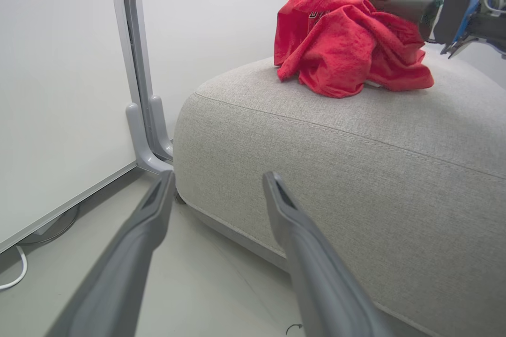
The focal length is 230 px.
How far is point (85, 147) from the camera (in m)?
0.509
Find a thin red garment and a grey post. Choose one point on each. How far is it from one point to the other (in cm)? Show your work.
Thin red garment: at (348, 47), depth ≈ 26.4 cm
Grey post: at (143, 93), depth ≈ 60.6 cm
Gap across the image ≈ 36.8 cm
Depth gap = 60.6 − 26.4 = 34.2 cm
Distance = √(gap across the image² + depth gap²) = √(36.8² + 34.2²) = 50.2 cm
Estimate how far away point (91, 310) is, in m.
0.052
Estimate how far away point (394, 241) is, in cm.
24.9
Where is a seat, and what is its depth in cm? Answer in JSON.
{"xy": [348, 163], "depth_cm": 25.6}
